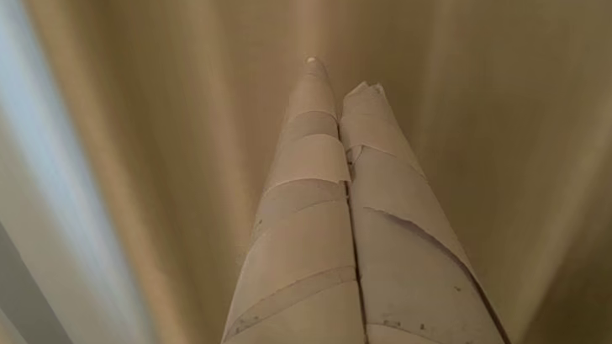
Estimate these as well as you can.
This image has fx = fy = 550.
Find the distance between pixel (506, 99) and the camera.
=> approx. 61.1cm
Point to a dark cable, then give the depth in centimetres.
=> dark cable not visible
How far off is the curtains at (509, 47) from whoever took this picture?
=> approx. 57.2cm
